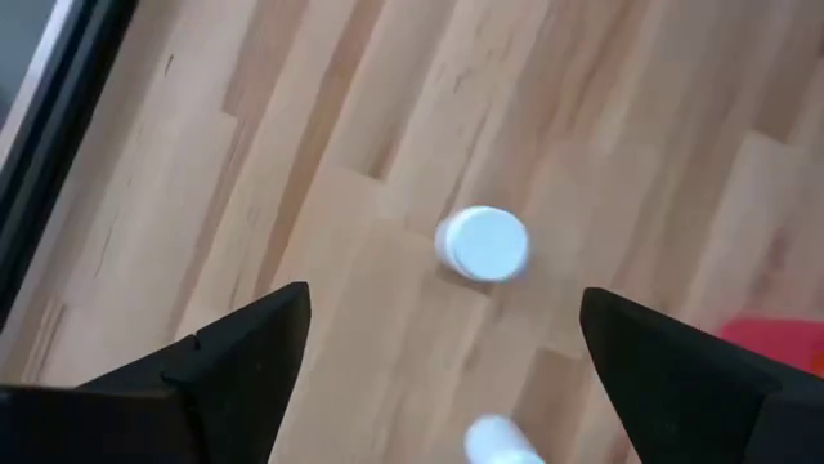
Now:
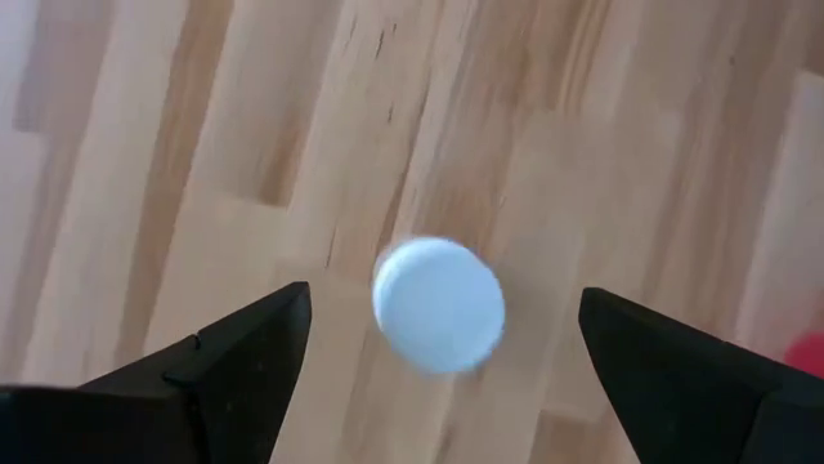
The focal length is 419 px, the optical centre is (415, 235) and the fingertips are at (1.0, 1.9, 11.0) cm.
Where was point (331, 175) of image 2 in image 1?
[416, 164]
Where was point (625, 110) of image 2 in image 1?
[620, 146]
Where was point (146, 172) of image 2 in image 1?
[296, 149]
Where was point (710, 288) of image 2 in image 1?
[669, 275]
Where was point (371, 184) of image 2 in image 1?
[442, 174]
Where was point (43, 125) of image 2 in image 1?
[237, 111]
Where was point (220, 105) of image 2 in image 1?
[350, 107]
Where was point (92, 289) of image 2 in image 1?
[249, 228]
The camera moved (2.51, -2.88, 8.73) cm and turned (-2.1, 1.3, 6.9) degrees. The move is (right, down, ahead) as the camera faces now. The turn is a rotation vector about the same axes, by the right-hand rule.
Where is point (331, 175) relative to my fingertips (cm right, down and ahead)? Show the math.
In image 1: (416, 164)
Lens distortion: small
Corrected for the turn = (416, 164) rotated by (2.1, -1.3, -6.9) degrees = (397, 149)
Parallax in x = 397 − 331 = 66 px
Pixels from centre = 397 − 415 = -18 px
Depth = (focal length × move right − pixels from centre × move ahead) / parallax = (419 × 2.51 − (-18) × 8.73) / 66 = (1051.69 − (-157.14)) / 66 = 1208.83 / 66 = 18.3 cm
Right of the camera = (x − centre x) × depth / focal length = (331 − 415) × 18.3 / 419 = -3.7 cm
Down from the camera = (y − centre y) × depth / focal length = (175 − 235) × 18.3 / 419 = -2.6 cm
Offset = (right, down, depth) − fingertips = (-3.7, -2.6, 18.3) − (1.0, 1.9, 11.0) = (-4.7, -4.5, 7.3) cm
Would closing now pinch that exact spot? no
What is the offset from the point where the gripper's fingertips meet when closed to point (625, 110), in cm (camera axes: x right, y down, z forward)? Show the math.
In image 1: (620, 146)
Lens distortion: small
Corrected for the turn = (620, 146) rotated by (2.1, -1.3, -6.9) degrees = (597, 107)
Parallax in x = 597 − 625 = -28 px
Pixels from centre = 597 − 415 = 182 px
Depth = (focal length × move right − pixels from centre × move ahead) / parallax = (419 × 2.51 − 182 × 8.73) / (-28) = (1051.69 − 1588.86) / (-28) = -537.17 / (-28) = 19.2 cm
Right of the camera = (x − centre x) × depth / focal length = (625 − 415) × 19.2 / 419 = 9.6 cm
Down from the camera = (y − centre y) × depth / focal length = (110 − 235) × 19.2 / 419 = -5.7 cm
Offset = (right, down, depth) − fingertips = (9.6, -5.7, 19.2) − (1.0, 1.9, 11.0) = (8.6, -7.6, 8.2) cm
Would closing now pinch that exact spot? no
